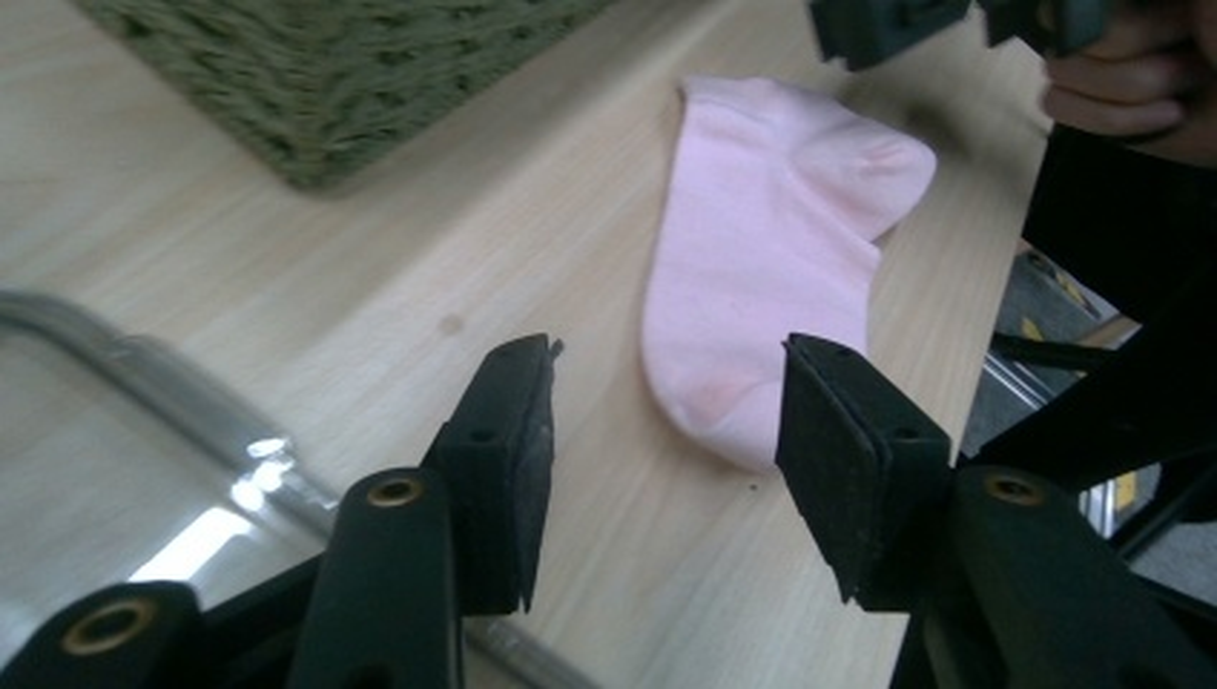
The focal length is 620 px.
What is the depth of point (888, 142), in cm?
24.1
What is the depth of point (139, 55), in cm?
15.7
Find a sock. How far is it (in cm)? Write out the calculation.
Pixel: (762, 259)
Edge pixels: (660, 233), (866, 314)
Size in pixels = sqrt((866 - 660)**2 + (314 - 233)**2) = 221 px
Physical size ~ 7.6 cm
Depth = focal length * physical size / size in pixels = 620 * 7.6 / 221 = 21.3 cm
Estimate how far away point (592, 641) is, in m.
0.141
